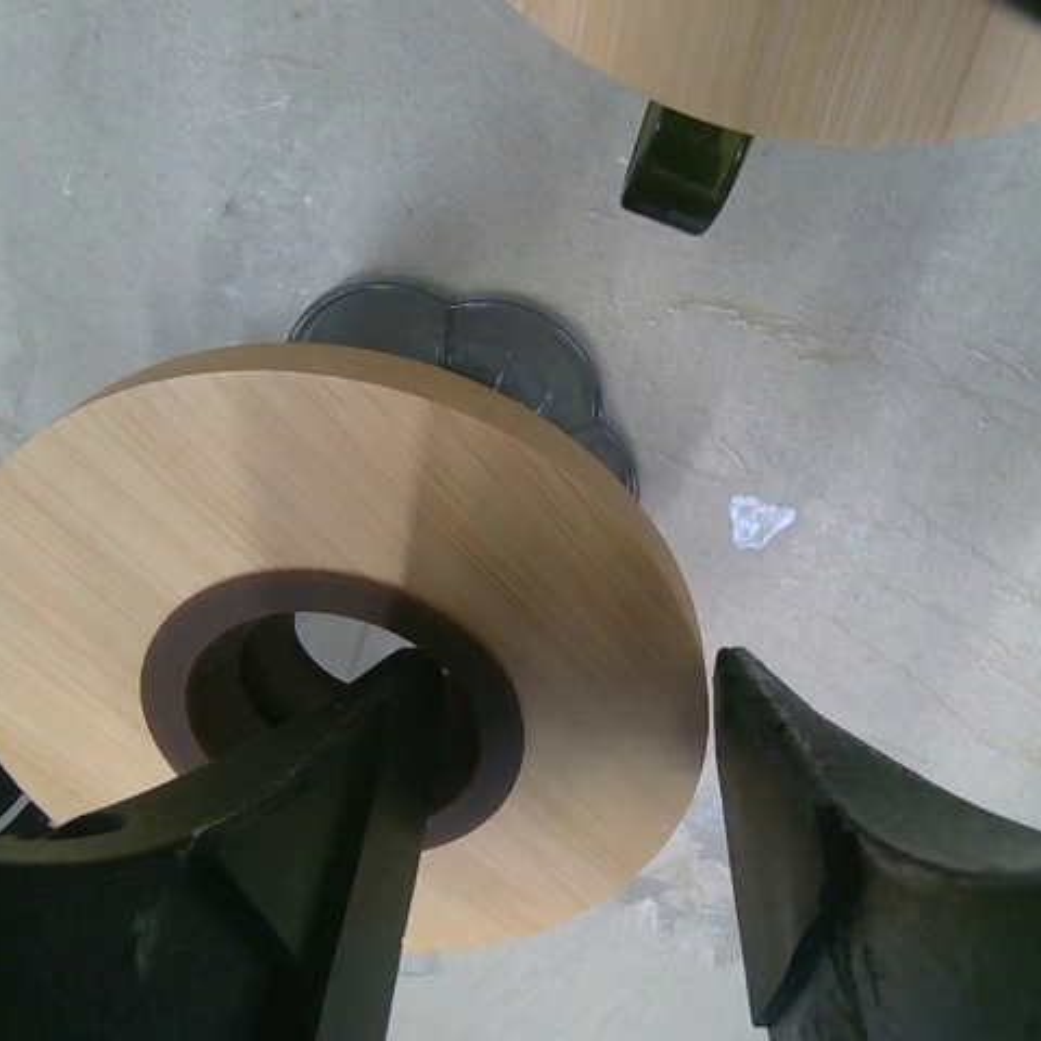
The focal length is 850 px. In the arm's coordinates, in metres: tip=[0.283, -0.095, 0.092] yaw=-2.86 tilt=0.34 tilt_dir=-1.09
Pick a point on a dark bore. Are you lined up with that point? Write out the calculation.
Dark bore: at (482, 727)
Where the gripper would land: (571, 669)
Offset right in the picture ≈ -0.012 m
Offset up in the picture ≈ 0.000 m
Picture right, in the arm's axes = (cos(yaw), sin(yaw)) = (cos(-2.86), sin(-2.86)) = (-0.961, -0.278)
Picture up, in the arm's axes = (-sin(yaw), cos(yaw)) = (0.278, -0.961)
Move = offset right × picture right + offset up × picture up = -0.012 × (-0.961, -0.278) + 0.000 × (0.278, -0.961) = (0.012, 0.003) m
New position = tip + move = (0.283, -0.095) + (0.012, 0.003) = (0.295, -0.092) m
Distance to move = √(0.012² + 0.003²) = 0.012 m
Lined up (within 0.02 m)? 0.012 < 0.02, so yes
